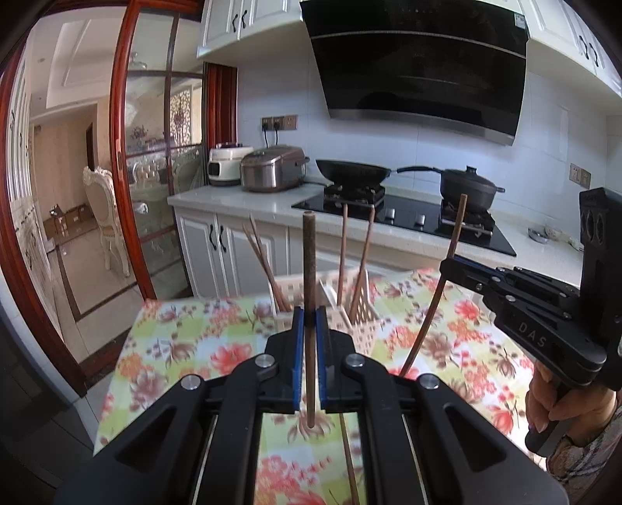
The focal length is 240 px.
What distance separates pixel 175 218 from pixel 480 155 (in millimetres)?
1684

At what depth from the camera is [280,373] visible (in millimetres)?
78

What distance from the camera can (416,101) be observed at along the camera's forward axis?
0.795 m

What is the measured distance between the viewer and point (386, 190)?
1.152 meters

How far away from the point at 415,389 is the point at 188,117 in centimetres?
170.7

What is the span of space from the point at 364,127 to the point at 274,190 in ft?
1.856

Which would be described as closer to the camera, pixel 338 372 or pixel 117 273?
pixel 338 372

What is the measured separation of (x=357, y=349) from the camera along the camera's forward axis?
1.105 ft

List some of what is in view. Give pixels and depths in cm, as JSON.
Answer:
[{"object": "wok", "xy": [352, 171], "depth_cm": 81.9}, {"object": "brown chopstick", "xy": [310, 264], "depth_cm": 11.8}, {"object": "white slotted basket", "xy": [364, 311], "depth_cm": 36.6}, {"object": "table", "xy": [202, 350], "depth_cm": 38.3}, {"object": "pot", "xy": [469, 188], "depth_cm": 66.0}]

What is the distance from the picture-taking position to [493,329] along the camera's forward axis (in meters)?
0.414

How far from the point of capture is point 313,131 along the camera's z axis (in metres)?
1.218

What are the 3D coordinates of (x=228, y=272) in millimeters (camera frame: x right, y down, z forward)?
(-399, 85, 1122)

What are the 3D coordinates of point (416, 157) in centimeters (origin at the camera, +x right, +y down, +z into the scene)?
(52.3, -48.1, 102.9)

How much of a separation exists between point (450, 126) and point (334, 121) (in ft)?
1.990

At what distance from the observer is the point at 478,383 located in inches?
11.79

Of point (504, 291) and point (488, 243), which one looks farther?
point (488, 243)

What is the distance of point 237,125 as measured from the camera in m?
1.428

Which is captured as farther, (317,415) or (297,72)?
(297,72)
